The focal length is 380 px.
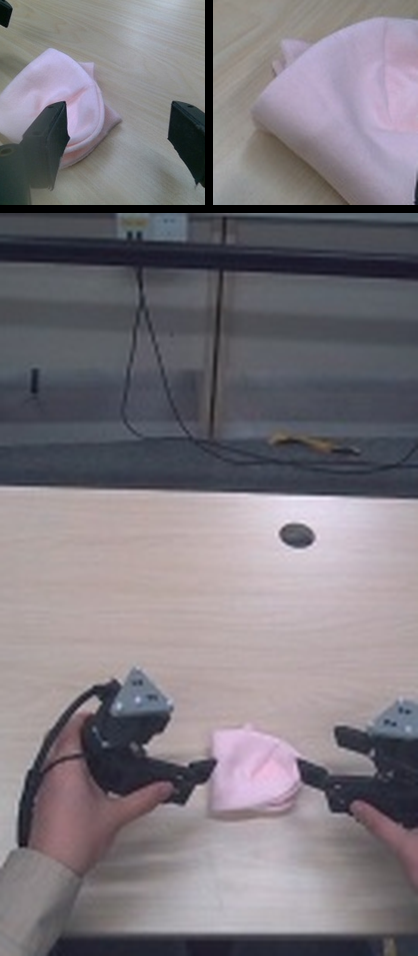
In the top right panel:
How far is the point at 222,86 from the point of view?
0.175 meters

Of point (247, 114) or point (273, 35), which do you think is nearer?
point (247, 114)

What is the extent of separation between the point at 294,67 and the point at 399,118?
5.4 cm

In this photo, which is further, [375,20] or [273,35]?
[273,35]

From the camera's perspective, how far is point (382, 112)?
16.8 centimetres

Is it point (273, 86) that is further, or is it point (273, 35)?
point (273, 35)

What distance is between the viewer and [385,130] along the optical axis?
0.162m

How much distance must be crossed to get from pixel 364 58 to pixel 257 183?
6.9 centimetres

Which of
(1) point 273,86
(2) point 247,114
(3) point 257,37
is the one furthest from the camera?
(3) point 257,37

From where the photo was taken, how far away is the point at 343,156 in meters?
0.141

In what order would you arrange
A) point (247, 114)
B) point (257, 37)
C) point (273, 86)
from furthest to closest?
point (257, 37) > point (247, 114) > point (273, 86)

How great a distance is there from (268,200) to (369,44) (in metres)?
0.079

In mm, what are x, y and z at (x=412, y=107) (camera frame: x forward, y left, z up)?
(176, -41, -3)

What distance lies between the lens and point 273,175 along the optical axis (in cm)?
15.6

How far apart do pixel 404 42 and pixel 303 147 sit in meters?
0.072

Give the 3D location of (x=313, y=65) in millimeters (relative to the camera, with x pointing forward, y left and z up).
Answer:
(150, 1, 14)

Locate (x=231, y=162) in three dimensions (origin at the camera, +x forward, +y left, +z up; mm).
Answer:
(154, 35, -25)

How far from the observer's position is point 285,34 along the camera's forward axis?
8.08 inches

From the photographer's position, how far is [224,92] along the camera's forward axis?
0.174 meters

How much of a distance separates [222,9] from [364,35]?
82 millimetres

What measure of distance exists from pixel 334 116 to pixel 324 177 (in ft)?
0.110

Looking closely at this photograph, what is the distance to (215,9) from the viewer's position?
203 millimetres

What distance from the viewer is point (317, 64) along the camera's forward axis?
0.496ft
